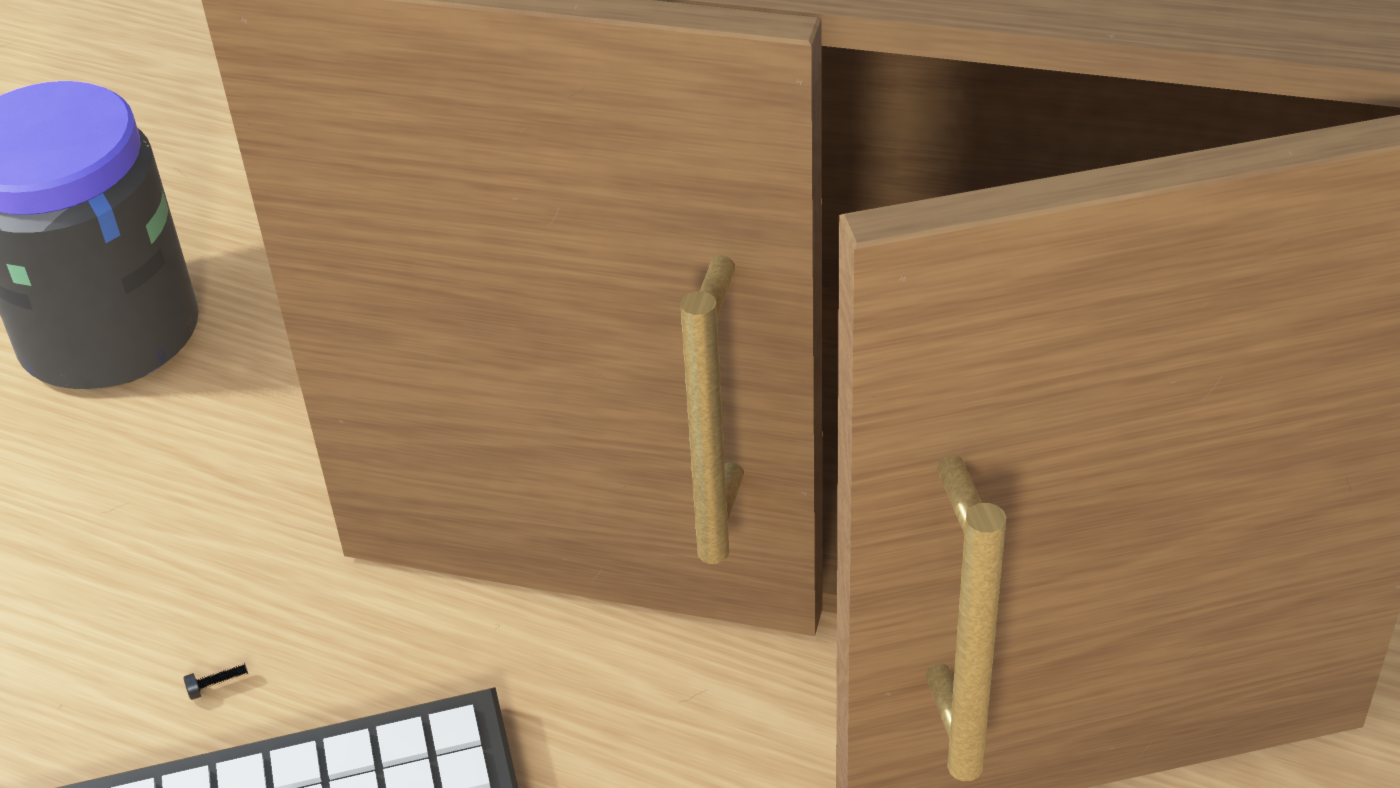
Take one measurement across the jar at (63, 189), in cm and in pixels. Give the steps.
True span ≈ 13.2 cm
Opposite edges: (33, 85), (121, 384)
Apparent span = √((121 - 33)² + (384 - 85)²) = 312 px
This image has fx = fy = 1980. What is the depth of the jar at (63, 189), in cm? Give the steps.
Depth = focal length × true span / apparent span = 1980 × 13.2 / 312 = 83.8 cm
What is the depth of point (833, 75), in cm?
79.7
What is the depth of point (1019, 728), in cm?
65.9
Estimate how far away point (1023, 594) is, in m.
0.609
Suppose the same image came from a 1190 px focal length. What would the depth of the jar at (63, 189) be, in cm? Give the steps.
Depth = focal length × true span / apparent span = 1190 × 13.2 / 312 = 50.3 cm
